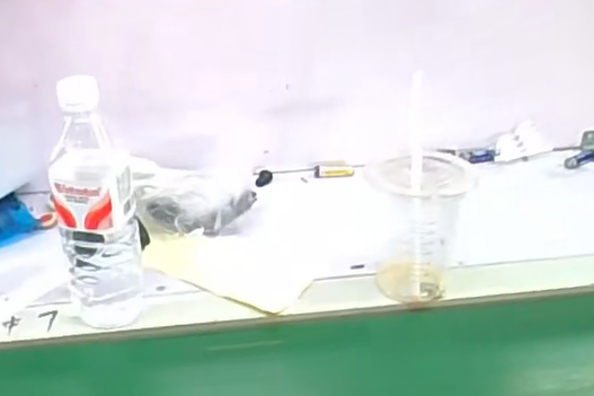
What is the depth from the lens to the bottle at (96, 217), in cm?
62.2
